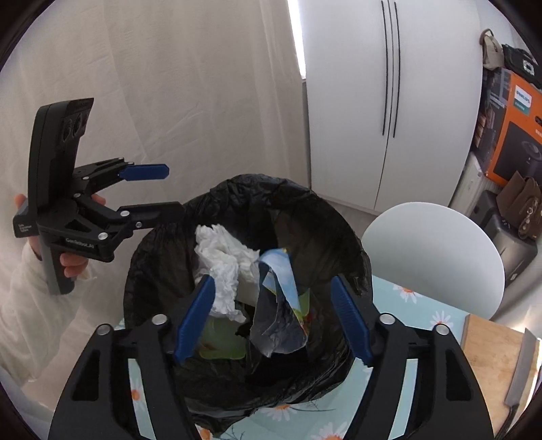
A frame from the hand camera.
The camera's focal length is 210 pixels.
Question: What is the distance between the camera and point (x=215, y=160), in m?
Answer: 0.694

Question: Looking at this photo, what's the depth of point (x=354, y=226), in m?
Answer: 1.365

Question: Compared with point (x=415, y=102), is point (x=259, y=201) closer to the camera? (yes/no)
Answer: Yes.

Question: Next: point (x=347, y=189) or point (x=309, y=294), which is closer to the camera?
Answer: point (x=309, y=294)

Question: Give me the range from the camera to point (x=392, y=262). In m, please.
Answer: 0.399

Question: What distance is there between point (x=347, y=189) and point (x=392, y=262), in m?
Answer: 1.078

